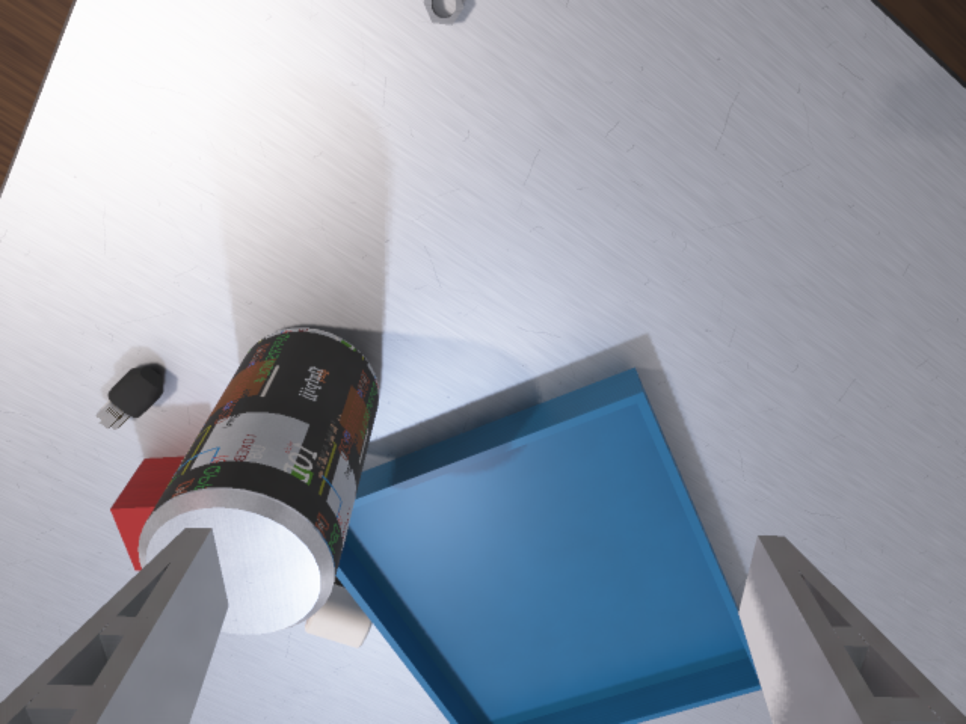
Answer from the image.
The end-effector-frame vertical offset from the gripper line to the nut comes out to 44 millimetres up.
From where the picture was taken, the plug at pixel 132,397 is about 346 millimetres away.
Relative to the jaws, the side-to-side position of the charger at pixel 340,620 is 79 millimetres left.
